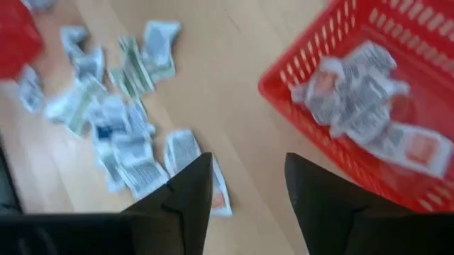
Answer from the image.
State the distance between the gripper fingertips and the white printed packet at <410, 146>. Answer: About 0.15 m
teleop check: sideways distance from claw to the red basket at <408, 25>? Answer: 0.13 m right
In the hand cam, gripper up or down to aim squarely at the red basket at <408, 25>? Answer: Up
If the end effector travels 0.05 m straight along where it's pointed, does it stop short of the red basket at <408, 25>? Answer: Yes
